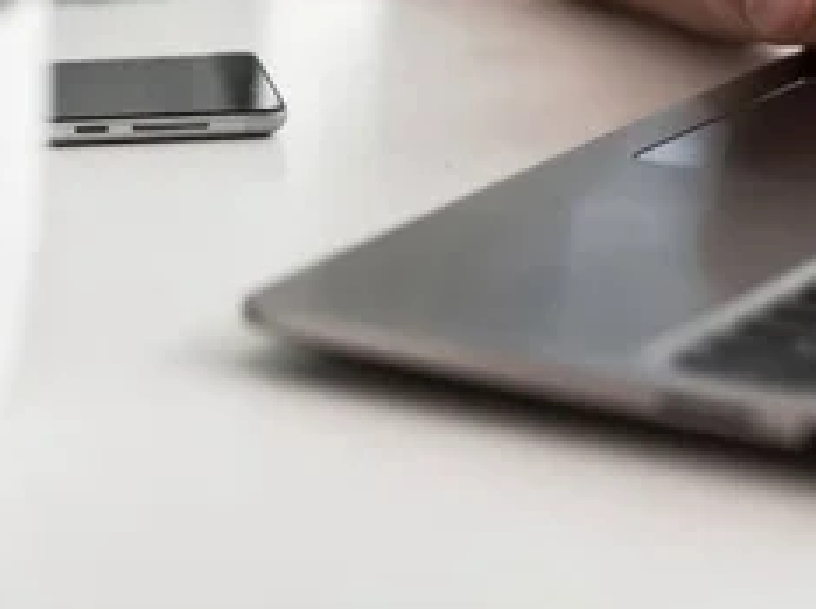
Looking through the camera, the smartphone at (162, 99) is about 1.16 m away.
